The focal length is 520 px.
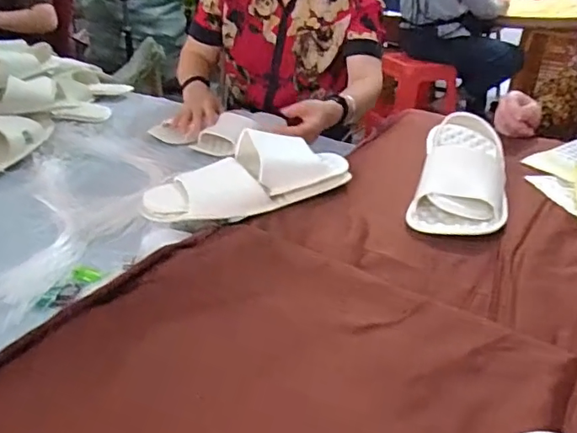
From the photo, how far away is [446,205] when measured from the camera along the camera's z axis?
61.8 cm

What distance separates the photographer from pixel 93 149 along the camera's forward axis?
1.005m

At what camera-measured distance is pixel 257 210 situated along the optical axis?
2.084ft

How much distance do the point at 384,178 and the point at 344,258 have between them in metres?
0.211

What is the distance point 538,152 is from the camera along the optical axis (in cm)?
81.4

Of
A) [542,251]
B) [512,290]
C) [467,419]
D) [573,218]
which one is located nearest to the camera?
[467,419]

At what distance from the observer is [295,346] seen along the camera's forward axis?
422 mm

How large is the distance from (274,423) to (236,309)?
0.380 ft

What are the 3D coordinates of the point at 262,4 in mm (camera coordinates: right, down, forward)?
(-58, -468, 1157)

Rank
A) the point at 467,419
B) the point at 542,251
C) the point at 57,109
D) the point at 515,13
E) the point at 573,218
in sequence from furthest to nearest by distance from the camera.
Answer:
the point at 515,13 > the point at 57,109 > the point at 573,218 > the point at 542,251 > the point at 467,419

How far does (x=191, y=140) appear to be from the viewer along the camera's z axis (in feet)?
3.421

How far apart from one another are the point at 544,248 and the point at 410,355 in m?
0.250

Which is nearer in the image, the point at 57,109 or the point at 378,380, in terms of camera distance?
the point at 378,380

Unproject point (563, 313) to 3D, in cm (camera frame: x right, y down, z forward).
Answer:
(25.7, 9.1, 48.9)

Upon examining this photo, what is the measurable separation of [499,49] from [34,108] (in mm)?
2249

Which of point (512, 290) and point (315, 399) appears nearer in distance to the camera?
point (315, 399)

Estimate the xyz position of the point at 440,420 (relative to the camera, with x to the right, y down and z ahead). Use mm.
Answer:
(110, 148, 378)

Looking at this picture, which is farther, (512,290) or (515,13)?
(515,13)

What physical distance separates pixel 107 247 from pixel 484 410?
55.8cm

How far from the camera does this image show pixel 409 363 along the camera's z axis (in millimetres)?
415

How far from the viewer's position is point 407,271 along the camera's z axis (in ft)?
1.752

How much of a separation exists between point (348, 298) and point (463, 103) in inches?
96.00

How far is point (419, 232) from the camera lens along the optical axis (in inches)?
24.10
